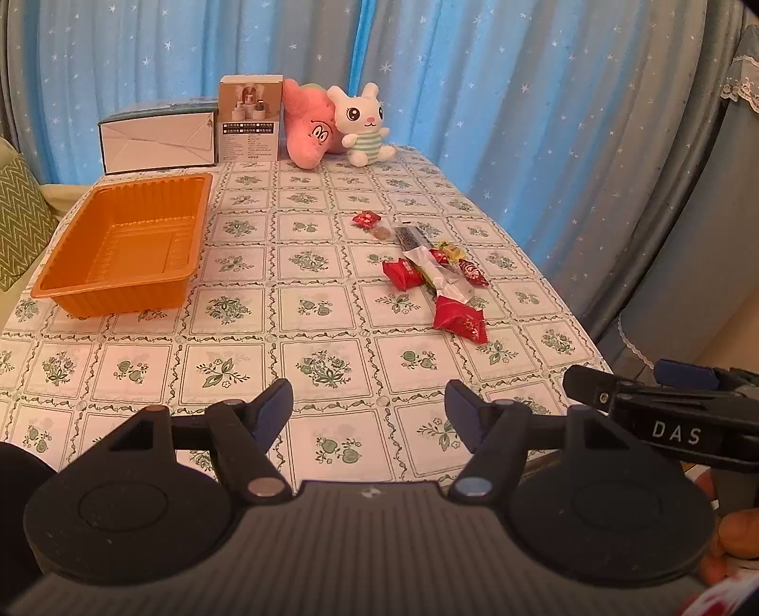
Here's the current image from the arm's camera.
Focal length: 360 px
[request] Would the pink plush at pixel x=311, y=131 need a longer hook than the red packet at pixel x=460, y=319 to pull it in to the camera?
1) no
2) yes
[reply] 2)
[request] If a second camera were placed far out along the first camera's view direction, facing back at it, which object would it see as closer, the red packet at pixel x=460, y=319 or the pink plush at pixel x=311, y=131?
1) the red packet
2) the pink plush
[reply] 2)
